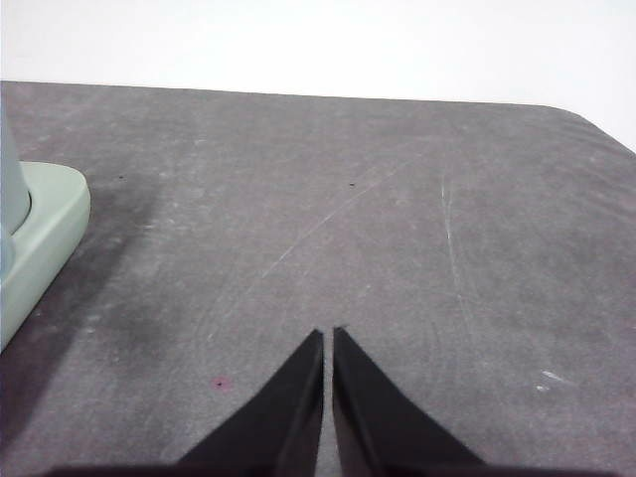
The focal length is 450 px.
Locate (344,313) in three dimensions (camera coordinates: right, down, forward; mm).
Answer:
(12, 51, 298)

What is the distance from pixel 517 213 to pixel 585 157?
0.668 feet

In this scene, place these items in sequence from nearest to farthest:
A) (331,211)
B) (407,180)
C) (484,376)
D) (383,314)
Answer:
1. (484,376)
2. (383,314)
3. (331,211)
4. (407,180)

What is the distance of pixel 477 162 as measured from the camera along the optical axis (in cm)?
52.0

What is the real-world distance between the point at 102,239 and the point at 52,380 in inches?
5.17

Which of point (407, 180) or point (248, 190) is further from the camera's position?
point (407, 180)

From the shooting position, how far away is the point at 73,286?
302 mm

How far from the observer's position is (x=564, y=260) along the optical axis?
367 millimetres

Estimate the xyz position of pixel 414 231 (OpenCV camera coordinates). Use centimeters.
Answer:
(7.7, -0.5, 38.9)

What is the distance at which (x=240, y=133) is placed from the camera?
0.54m

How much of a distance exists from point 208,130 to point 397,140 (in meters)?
0.23

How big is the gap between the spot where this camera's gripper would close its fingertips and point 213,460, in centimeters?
5.9

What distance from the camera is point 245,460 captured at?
6.7 centimetres

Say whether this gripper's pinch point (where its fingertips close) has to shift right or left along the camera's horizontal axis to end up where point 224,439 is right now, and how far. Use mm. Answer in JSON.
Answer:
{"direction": "left", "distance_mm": 17}

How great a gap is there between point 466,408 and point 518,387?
1.49 inches

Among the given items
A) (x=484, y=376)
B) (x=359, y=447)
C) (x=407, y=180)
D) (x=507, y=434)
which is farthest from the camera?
(x=407, y=180)

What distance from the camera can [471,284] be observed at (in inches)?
13.14

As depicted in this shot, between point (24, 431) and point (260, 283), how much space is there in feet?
0.51

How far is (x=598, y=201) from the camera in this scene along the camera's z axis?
0.46 metres

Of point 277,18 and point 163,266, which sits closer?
point 163,266

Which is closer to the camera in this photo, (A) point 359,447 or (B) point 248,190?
(A) point 359,447

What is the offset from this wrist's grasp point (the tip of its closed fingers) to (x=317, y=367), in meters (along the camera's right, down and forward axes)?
(-0.003, -0.001, -0.024)

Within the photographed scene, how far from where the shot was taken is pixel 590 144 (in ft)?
1.95

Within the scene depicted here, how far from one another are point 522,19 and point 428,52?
0.451 feet

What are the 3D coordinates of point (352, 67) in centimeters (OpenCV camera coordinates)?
(3.9, -25.5, 67.3)

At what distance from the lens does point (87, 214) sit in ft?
1.02

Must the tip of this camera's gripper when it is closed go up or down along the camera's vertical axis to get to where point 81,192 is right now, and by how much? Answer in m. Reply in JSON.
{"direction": "up", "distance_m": 0.060}
